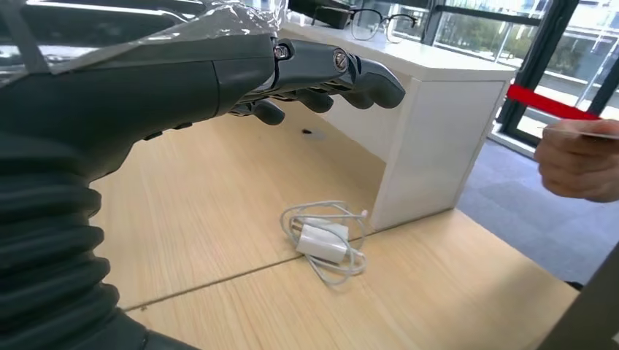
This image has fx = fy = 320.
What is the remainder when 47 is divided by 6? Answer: The remainder is 5
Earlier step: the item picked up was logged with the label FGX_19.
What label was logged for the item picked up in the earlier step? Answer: FGX_19
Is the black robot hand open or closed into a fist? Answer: The robot hand is open, with its fingers extended.
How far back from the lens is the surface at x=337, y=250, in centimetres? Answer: It's 39.0 centimetres away.
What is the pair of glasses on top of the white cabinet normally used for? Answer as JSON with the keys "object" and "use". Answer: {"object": "glasses", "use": "helping someone see more clearly"}
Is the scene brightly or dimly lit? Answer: The scene is brightly lit, with daylight coming through the large windows.
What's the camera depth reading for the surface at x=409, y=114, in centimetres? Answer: I'd say 38.3 centimetres.
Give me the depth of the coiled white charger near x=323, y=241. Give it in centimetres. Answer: The coiled white charger near x=323, y=241 sits about 39.3 centimetres away.
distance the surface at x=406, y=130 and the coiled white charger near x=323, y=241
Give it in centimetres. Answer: It's about 17.4 centimetres.
